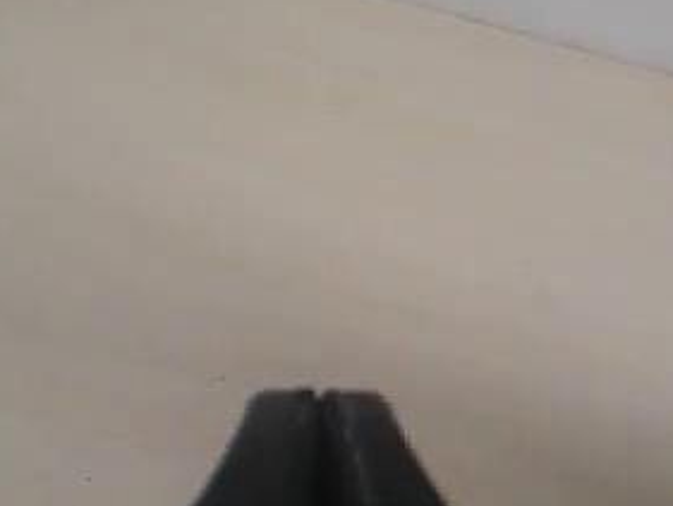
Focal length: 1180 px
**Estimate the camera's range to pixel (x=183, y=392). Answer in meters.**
0.347 m

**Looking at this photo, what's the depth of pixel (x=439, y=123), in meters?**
0.518 m

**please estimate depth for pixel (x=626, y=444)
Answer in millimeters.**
382 mm

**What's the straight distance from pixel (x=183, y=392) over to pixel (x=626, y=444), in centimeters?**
14.2 cm

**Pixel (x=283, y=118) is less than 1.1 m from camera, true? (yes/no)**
yes

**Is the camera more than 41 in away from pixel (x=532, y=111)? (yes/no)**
no

